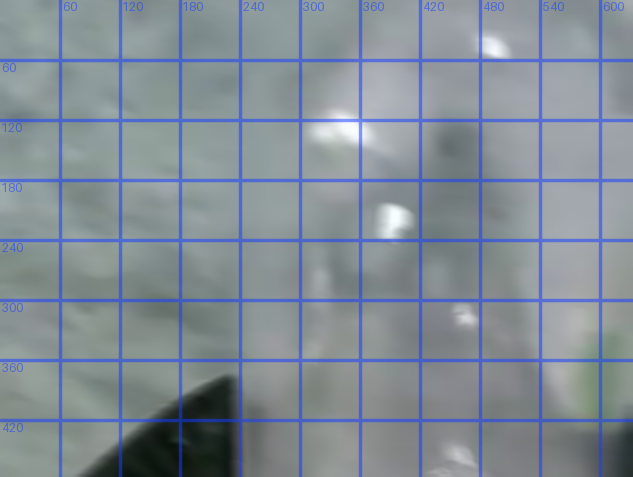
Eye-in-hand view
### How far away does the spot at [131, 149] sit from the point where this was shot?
~11.6 cm.

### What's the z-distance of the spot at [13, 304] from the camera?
~12.8 cm.

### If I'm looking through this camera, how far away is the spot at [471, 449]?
~12.0 cm.

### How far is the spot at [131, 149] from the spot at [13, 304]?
~3.0 cm.

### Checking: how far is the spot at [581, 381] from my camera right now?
~11.5 cm.

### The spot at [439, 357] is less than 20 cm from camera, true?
Yep.

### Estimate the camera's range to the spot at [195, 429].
~11.5 cm.

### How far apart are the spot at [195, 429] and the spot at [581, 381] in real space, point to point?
~5.0 cm.

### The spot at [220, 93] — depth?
~11.2 cm.

